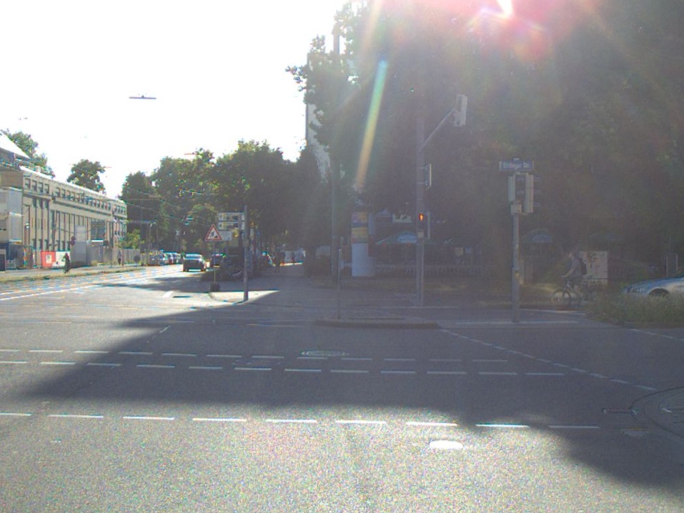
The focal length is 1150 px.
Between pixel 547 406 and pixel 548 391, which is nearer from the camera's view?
pixel 547 406

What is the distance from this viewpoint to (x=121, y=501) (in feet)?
24.6

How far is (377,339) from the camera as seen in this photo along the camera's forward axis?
21511 mm

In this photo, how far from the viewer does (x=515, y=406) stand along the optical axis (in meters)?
12.7

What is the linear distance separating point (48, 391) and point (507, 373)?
21.4 ft

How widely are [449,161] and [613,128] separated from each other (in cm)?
632

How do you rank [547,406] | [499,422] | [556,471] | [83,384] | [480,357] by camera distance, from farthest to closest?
[480,357], [83,384], [547,406], [499,422], [556,471]

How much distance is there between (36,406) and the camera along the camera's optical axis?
12.0 metres

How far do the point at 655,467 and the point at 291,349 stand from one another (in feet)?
35.0

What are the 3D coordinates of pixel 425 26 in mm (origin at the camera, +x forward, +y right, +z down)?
(45465, 3291, -8650)

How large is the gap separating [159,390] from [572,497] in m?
6.80

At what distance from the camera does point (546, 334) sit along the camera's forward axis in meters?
23.0

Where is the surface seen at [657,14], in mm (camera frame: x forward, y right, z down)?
(43072, 11770, -8585)

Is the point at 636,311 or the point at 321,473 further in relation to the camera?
the point at 636,311

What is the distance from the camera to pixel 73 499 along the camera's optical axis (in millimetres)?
7571

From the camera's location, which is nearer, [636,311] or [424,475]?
[424,475]

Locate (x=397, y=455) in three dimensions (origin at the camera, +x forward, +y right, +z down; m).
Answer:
(9.44, 0.45, 1.55)

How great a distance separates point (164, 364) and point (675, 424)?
7.72 meters

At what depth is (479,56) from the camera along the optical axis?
155ft

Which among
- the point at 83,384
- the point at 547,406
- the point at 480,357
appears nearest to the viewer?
the point at 547,406

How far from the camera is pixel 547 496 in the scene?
7.92 metres

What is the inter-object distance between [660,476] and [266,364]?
29.2 ft

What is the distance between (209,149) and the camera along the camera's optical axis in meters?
79.3
